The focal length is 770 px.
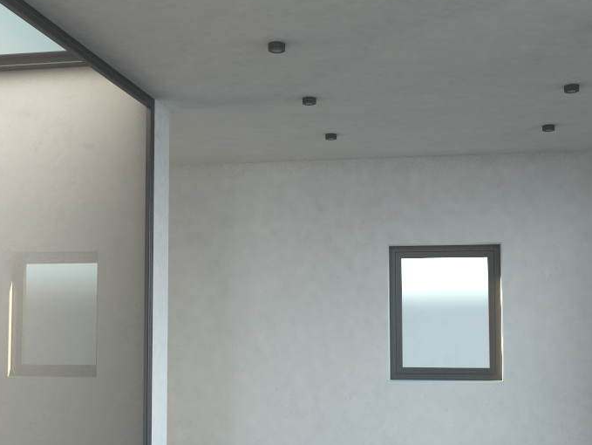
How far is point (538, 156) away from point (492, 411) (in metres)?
2.03

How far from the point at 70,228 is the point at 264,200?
303cm

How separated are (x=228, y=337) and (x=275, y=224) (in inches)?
39.6

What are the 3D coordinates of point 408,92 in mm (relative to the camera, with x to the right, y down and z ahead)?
(643, -742, 4448)

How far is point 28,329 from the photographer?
313 cm

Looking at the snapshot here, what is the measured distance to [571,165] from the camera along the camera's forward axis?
19.8ft

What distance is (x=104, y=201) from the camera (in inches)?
153

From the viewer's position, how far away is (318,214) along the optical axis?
635cm

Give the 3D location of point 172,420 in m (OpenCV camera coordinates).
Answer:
(-1.03, 1.64, 6.37)

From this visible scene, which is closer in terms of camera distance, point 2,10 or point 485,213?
point 2,10

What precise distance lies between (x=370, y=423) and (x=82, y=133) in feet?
11.5

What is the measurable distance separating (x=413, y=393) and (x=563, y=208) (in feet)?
6.13

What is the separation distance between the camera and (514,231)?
604 centimetres

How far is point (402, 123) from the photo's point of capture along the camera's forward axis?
517 centimetres

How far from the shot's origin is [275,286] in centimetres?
634

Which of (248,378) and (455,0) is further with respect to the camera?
(248,378)

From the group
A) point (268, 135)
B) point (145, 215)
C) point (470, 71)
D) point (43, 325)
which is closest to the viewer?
point (43, 325)

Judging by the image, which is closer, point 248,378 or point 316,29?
point 316,29

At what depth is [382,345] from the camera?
20.1ft

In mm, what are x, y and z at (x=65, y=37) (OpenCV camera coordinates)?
(-1029, -822, 3542)

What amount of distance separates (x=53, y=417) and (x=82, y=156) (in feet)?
3.94

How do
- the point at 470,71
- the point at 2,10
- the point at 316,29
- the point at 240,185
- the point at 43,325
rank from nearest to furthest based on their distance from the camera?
the point at 2,10, the point at 43,325, the point at 316,29, the point at 470,71, the point at 240,185

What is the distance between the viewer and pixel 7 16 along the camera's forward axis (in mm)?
3083
